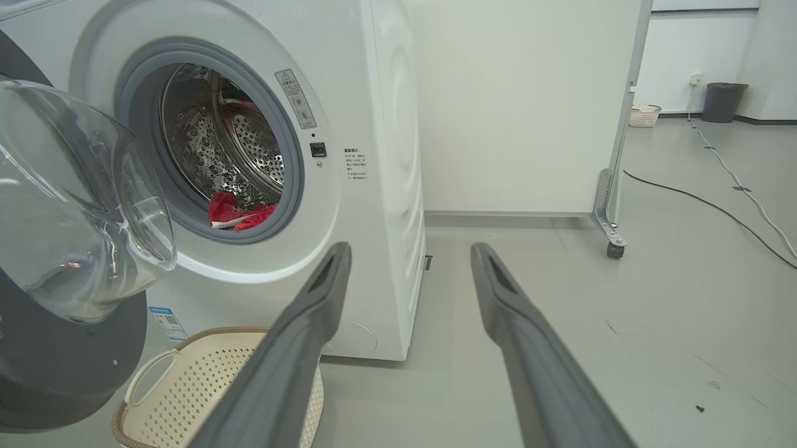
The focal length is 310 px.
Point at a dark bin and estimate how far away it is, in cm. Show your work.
Location: (723, 95)
Endpoints: (720, 122), (728, 83)
Apparent span = √((728 - 720)² + (122 - 83)²) = 40 px
True span ≈ 25.9 cm
Distance from the camera = focal length · true span / apparent span = 310 · 25.9 / 40 = 200.7 cm
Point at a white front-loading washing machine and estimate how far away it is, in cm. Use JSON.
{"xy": [258, 89], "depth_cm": 42.3}
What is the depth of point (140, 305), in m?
0.42
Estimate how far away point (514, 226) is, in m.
1.16
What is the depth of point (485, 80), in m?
0.87
